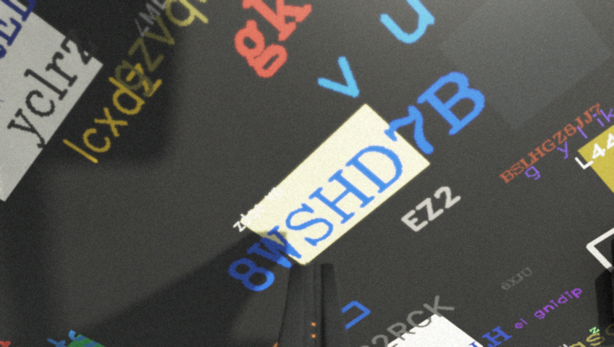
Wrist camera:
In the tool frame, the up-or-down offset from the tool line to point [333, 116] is 35 millimeters up.
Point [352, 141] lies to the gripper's right.
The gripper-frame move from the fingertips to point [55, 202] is 93 millimeters left, 2 millimeters up and 34 millimeters forward.
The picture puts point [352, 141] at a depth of 152 millimeters.
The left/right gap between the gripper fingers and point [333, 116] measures 7 millimeters right.
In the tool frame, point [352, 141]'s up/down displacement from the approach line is 26 millimeters up.
